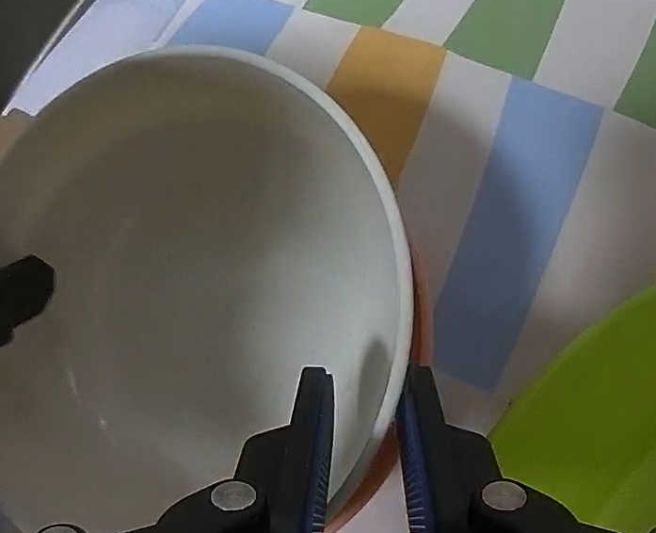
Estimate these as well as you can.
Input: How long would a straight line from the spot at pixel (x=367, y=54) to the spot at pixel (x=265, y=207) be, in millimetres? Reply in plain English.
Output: In the real scene, the spot at pixel (x=367, y=54) and the spot at pixel (x=265, y=207) are separated by 87 millimetres, point to point.
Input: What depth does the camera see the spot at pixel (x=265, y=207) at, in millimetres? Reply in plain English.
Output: The spot at pixel (x=265, y=207) lies at roughly 159 millimetres from the camera.
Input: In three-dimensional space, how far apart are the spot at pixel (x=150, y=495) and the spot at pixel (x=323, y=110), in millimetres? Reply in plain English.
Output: Measured in 3D, the distance from the spot at pixel (x=150, y=495) to the spot at pixel (x=323, y=110) is 116 millimetres.
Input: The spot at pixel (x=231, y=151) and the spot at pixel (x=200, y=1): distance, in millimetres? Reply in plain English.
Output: The spot at pixel (x=200, y=1) lies at a distance from the spot at pixel (x=231, y=151) of about 110 millimetres.
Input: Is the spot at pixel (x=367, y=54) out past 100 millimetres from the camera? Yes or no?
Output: yes
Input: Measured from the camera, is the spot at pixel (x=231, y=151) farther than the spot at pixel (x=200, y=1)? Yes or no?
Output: no
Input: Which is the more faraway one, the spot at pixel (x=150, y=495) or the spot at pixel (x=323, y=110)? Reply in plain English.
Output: Of the spot at pixel (x=150, y=495) and the spot at pixel (x=323, y=110), the more remote from the camera is the spot at pixel (x=150, y=495).
